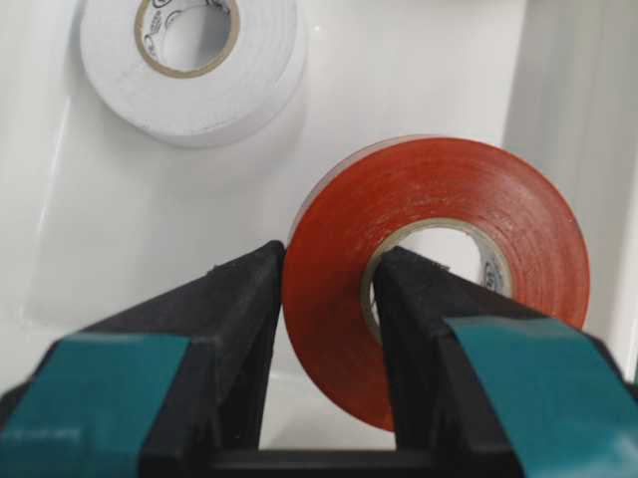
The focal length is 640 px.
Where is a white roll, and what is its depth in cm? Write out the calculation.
Pixel: (211, 105)
Endpoints: (88, 73), (300, 73)
Apparent size = 300 - 88 = 212 px
True size ≈ 7.2 cm
Distance from the camera = focal length · true size / apparent size = 640 · 7.2 / 212 = 21.7 cm
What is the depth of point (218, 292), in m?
0.106
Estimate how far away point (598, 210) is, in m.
0.191
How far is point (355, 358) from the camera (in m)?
0.129
